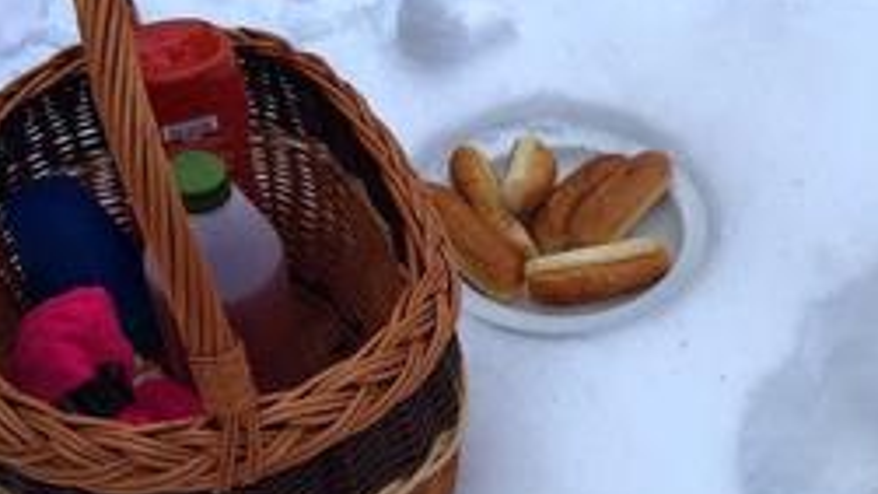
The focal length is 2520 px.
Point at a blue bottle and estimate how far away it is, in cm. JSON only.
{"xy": [78, 254], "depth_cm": 143.9}
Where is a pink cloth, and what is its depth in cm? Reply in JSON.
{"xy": [85, 352], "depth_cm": 136.5}
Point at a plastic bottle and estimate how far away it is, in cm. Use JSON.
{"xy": [250, 275], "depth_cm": 144.3}
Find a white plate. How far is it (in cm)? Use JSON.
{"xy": [571, 152], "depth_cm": 174.7}
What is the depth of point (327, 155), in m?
1.505
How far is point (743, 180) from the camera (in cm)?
172.0
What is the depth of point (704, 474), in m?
1.568
